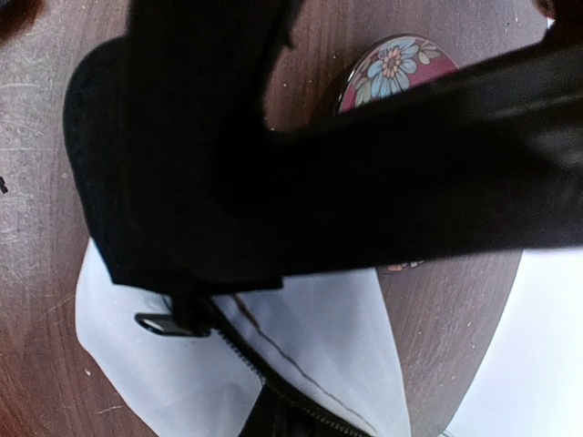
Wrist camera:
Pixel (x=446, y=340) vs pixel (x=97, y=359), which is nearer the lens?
pixel (x=97, y=359)
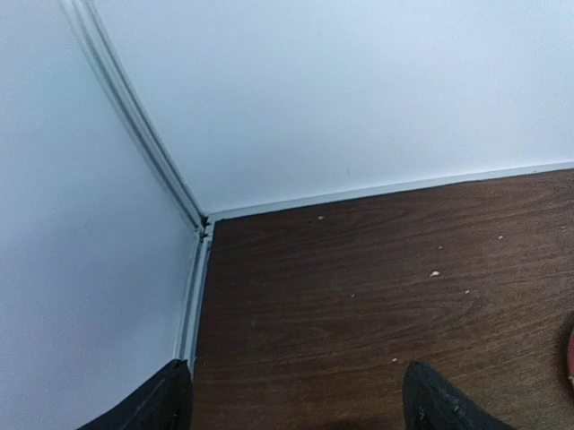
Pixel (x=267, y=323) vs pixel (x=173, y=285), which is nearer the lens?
pixel (x=267, y=323)
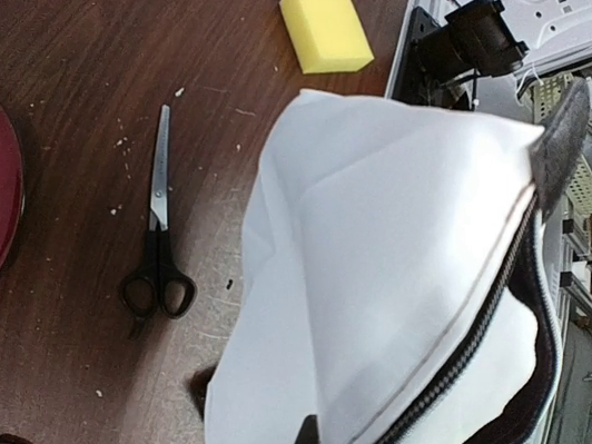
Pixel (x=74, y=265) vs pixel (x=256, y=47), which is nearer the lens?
pixel (x=74, y=265)
